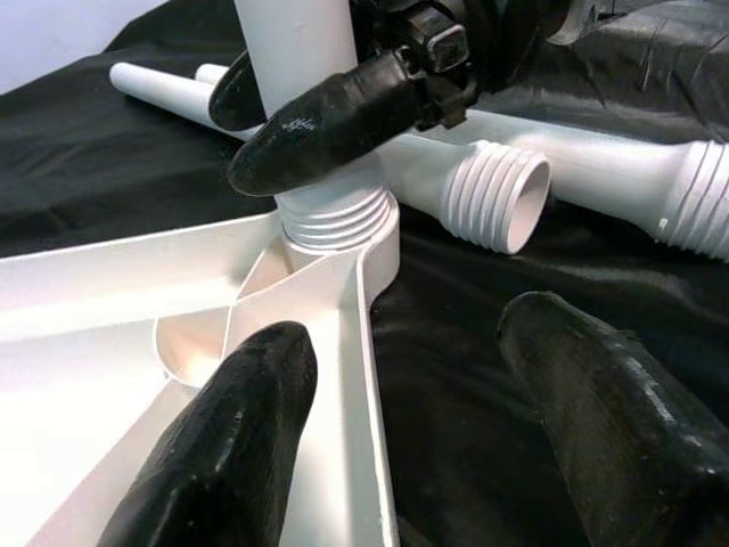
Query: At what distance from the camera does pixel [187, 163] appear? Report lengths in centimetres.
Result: 35.4 cm
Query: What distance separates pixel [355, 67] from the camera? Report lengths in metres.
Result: 0.161 m
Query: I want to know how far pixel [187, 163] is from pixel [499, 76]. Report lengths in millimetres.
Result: 262 mm
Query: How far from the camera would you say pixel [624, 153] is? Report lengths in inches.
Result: 9.1 in
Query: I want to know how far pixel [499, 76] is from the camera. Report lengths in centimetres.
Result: 17.1 cm
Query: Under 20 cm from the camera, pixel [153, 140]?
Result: no
